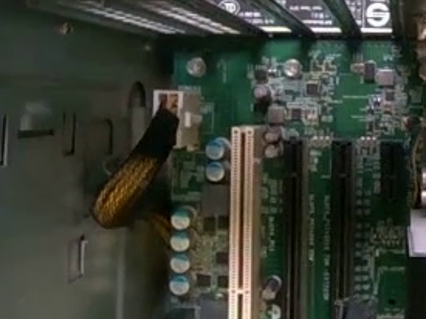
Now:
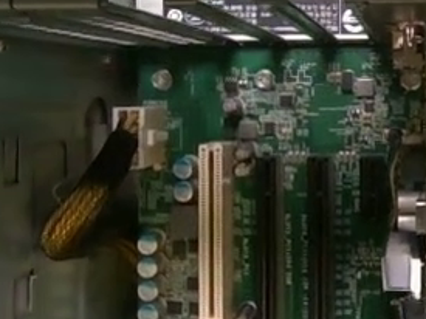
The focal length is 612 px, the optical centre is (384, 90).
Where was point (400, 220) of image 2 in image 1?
[423, 196]
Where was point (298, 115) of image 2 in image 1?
[323, 102]
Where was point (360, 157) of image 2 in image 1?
[380, 142]
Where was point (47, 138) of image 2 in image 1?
[97, 116]
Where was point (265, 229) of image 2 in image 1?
[291, 208]
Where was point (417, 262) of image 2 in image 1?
out of view
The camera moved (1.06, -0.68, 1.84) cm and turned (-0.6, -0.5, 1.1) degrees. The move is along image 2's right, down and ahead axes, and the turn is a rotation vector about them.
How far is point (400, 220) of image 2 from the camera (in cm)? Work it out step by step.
Match in image 1: (423, 196)
Lens distortion: small
Without the rotation = (423, 196) rotated by (0.6, 0.5, -1.1) degrees = (430, 189)
Parallax in y = 189 - 220 = -31 px
Pixels from centre = 189 - 90 = 99 px
Depth = (focal length * move down - pixels from centre * move ahead) / parallax = (612 * (-0.68) - 99 * 1.84) / (-31) = (-416.16 - 182.16) / (-31) = -598.32 / (-31) = 19.3 cm
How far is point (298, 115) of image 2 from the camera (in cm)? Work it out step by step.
Match in image 1: (323, 102)
Lens distortion: small
Without the rotation = (323, 102) rotated by (0.6, 0.5, -1.1) degrees = (329, 97)
Parallax in x = 329 - 298 = 31 px
Pixels from centre = 329 - 384 = -55 px
Depth = (focal length * move right - pixels from centre * move ahead) / parallax = (612 * 1.06 - (-55) * 1.84) / 31 = (648.72 - (-101.2)) / 31 = 749.92 / 31 = 24.2 cm
